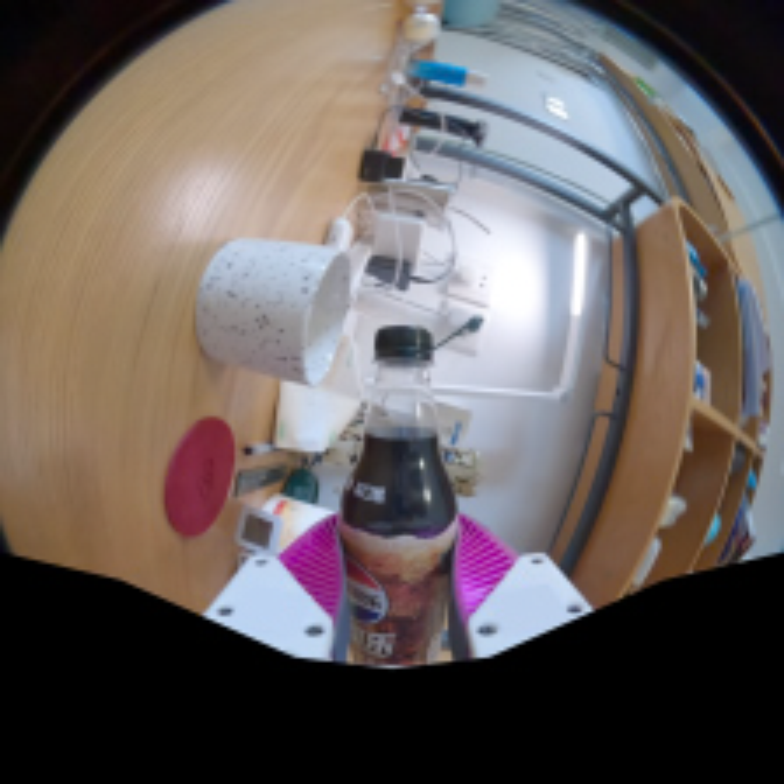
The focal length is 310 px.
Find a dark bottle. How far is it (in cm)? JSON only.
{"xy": [397, 509], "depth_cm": 9.9}
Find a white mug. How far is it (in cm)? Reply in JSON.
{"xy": [264, 306], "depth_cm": 13.1}
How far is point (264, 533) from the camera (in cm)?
24.9
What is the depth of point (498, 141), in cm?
48.9
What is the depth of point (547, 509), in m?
0.553
